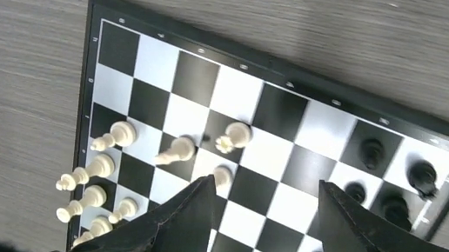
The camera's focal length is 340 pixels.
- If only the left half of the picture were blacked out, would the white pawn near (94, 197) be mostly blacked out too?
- yes
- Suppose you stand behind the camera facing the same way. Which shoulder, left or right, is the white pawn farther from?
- right
